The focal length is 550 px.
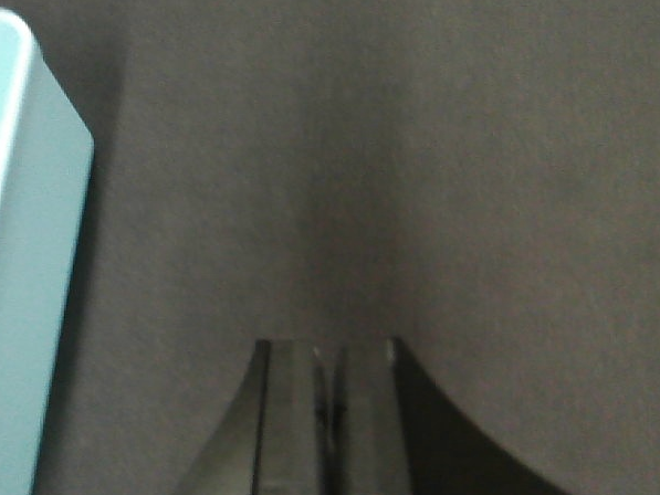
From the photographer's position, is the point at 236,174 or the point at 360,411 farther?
the point at 236,174

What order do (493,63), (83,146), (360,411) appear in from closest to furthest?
(360,411) → (83,146) → (493,63)

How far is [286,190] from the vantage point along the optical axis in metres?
0.315

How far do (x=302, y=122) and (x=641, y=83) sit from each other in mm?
210

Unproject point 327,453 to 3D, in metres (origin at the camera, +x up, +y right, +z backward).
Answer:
(-0.029, 0.000, -0.079)

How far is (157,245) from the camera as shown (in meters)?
0.307

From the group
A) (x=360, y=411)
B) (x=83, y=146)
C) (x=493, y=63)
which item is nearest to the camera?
(x=360, y=411)

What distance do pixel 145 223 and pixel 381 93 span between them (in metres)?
0.159

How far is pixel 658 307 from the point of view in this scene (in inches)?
12.33

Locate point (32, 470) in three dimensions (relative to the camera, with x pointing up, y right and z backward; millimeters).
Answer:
(-112, -149, -277)

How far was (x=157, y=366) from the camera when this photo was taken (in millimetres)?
296

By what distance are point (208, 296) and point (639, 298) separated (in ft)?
0.798

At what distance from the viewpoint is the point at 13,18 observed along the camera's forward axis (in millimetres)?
227

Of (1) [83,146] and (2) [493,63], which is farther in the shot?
(2) [493,63]

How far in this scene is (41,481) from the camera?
28.4 cm

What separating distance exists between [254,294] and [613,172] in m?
0.222

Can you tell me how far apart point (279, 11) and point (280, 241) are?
0.146m

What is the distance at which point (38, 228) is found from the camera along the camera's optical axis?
0.248 m

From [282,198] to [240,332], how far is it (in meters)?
0.079

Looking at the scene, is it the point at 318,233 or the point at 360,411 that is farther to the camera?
the point at 318,233

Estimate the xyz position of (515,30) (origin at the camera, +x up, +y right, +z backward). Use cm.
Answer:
(13.6, 11.5, -33.7)

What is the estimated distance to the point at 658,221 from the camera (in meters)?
0.321

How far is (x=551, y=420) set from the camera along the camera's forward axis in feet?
0.985
